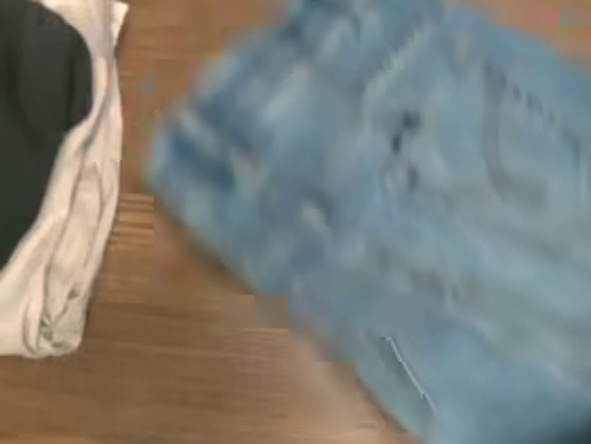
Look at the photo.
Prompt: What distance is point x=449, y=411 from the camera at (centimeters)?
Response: I'd estimate 43 cm.

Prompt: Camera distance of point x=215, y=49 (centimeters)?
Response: 46 cm.

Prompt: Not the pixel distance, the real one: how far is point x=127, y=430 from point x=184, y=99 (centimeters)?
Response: Somewhere around 22 cm.

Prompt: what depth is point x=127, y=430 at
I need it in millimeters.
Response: The depth is 432 mm.

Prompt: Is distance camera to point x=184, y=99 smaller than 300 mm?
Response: no

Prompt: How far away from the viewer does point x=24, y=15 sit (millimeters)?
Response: 382 mm.

